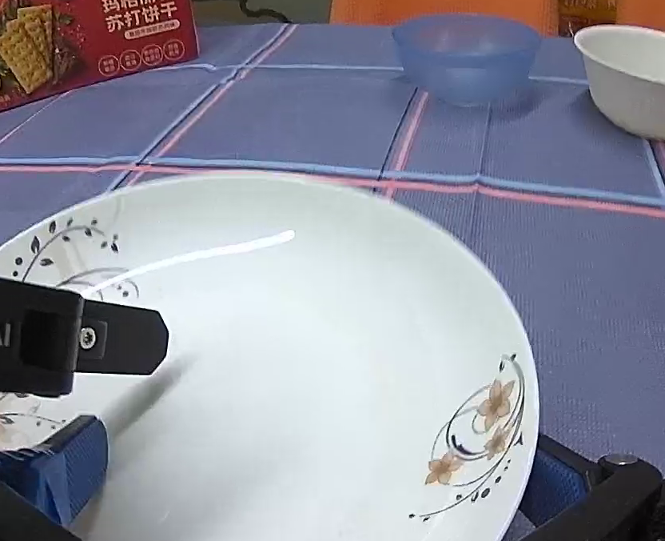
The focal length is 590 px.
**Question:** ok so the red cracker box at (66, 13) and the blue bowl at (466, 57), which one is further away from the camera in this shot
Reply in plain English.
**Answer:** Of the pair the red cracker box at (66, 13) and the blue bowl at (466, 57), the one farther out is the red cracker box.

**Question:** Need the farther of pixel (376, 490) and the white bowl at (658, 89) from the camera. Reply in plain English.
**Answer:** Given pixel (376, 490) and the white bowl at (658, 89), the farther one from the lens is the white bowl at (658, 89).

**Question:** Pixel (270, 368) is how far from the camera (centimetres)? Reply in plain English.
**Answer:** The camera is separated from pixel (270, 368) by 16.5 centimeters.

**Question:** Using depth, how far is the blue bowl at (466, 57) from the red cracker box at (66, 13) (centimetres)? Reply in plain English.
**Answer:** The straight-line distance between the blue bowl at (466, 57) and the red cracker box at (66, 13) is 33.0 centimeters.

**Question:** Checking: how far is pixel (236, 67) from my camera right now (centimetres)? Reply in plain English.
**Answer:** The image puts pixel (236, 67) at a depth of 46.7 centimeters.

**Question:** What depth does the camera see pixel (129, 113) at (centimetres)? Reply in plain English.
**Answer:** Pixel (129, 113) sits 41.4 centimeters from the camera.

